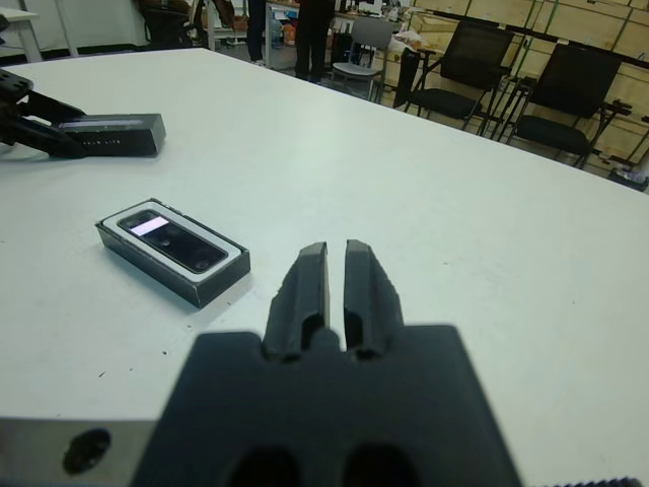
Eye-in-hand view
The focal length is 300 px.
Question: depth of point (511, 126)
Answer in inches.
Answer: 79.5

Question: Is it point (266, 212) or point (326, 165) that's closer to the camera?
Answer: point (266, 212)

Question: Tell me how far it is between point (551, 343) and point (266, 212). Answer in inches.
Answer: 10.2

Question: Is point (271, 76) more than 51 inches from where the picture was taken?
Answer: no

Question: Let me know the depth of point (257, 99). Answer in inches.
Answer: 21.5

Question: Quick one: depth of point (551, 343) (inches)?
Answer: 8.6

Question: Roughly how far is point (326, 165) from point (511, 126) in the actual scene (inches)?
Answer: 85.6

